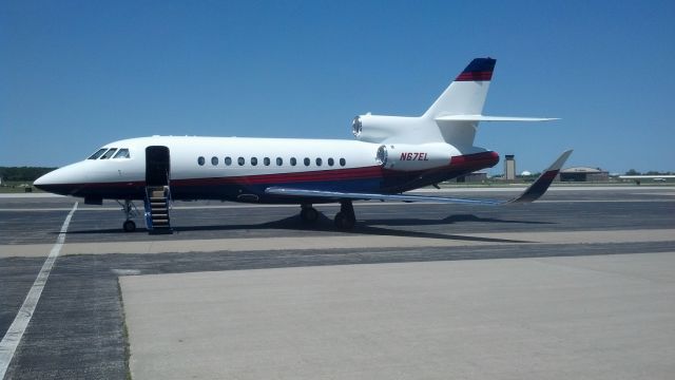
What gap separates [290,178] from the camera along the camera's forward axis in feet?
80.8

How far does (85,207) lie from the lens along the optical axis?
123 feet

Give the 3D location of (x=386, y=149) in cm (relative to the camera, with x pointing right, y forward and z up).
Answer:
(189, 2539, 156)

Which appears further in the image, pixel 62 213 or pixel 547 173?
pixel 62 213

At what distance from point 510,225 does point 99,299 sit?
18.9 meters

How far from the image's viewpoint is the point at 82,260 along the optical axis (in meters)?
15.2

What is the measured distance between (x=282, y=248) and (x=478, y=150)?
12317 millimetres

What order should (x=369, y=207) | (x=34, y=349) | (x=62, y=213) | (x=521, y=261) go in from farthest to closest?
(x=369, y=207) > (x=62, y=213) > (x=521, y=261) > (x=34, y=349)

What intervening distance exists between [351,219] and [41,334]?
652 inches

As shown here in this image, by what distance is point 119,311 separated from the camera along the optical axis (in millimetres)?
9438

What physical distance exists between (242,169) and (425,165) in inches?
287

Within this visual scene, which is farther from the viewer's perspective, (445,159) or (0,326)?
(445,159)

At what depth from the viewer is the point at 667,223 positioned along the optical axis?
2686 cm

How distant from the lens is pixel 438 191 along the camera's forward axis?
5897 cm

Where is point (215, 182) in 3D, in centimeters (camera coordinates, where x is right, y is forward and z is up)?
(-432, 2338, 28)

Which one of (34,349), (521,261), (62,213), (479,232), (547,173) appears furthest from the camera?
(62,213)

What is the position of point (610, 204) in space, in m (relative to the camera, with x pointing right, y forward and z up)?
(16.93, 40.94, -0.88)

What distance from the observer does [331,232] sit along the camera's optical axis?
75.0 ft

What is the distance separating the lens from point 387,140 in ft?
88.0

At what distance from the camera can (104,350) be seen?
7.43 meters

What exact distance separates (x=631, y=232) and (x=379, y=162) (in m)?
9.45

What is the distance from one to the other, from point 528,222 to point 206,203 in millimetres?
23235
